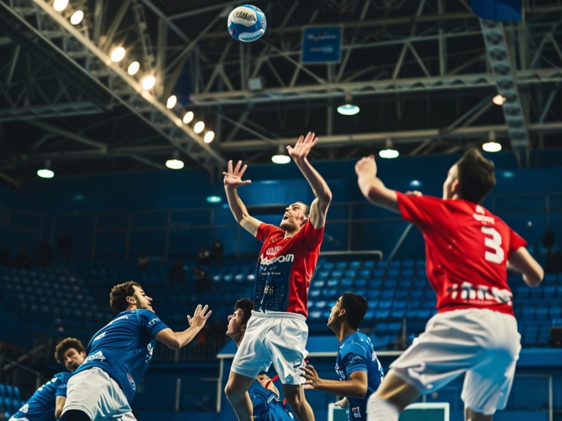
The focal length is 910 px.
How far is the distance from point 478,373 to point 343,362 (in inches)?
99.6

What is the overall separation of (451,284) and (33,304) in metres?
27.4

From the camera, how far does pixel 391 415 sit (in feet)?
18.7

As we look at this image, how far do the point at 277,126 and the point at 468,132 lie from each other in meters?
6.91

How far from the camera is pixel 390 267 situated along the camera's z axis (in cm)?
2896

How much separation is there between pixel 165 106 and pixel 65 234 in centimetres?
901

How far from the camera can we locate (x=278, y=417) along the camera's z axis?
31.5 ft

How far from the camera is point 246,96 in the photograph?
1080 inches

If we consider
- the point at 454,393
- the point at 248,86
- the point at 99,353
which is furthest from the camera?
the point at 248,86

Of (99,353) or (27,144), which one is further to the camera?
(27,144)

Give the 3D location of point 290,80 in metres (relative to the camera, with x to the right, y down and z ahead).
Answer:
(0.31, -4.48, 31.36)

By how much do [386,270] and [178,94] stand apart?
854cm

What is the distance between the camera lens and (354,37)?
2732 cm

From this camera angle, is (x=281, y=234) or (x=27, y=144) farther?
(x=27, y=144)

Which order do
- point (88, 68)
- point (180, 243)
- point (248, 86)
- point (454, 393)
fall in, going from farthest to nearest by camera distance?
point (180, 243)
point (248, 86)
point (88, 68)
point (454, 393)

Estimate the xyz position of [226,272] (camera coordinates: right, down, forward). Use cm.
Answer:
(-182, 208, 3056)

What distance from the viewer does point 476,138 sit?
31212 mm

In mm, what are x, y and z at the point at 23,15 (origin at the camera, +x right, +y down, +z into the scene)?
(-6038, -4582, 21189)

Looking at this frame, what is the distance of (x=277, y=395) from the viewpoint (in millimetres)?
9775

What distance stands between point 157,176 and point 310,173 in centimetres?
2858

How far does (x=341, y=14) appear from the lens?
27.0 meters

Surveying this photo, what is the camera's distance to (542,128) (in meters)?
28.9
